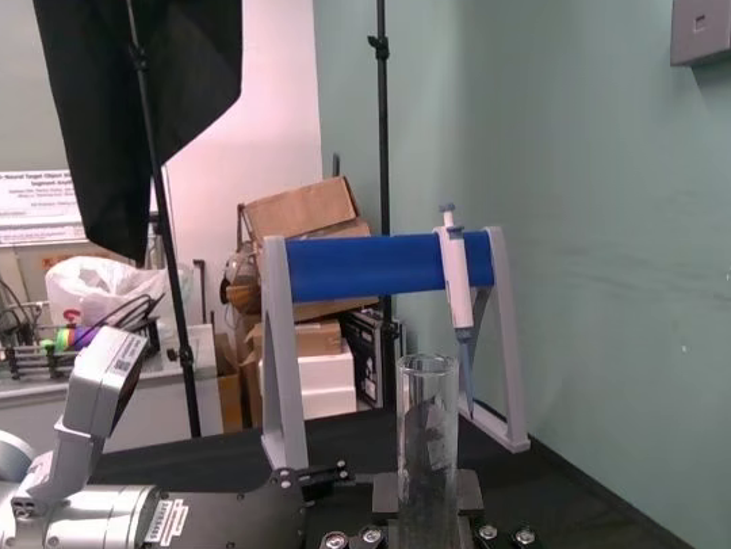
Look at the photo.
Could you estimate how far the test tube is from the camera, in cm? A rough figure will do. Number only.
15
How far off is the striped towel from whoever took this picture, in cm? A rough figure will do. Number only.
can't see any striped towel
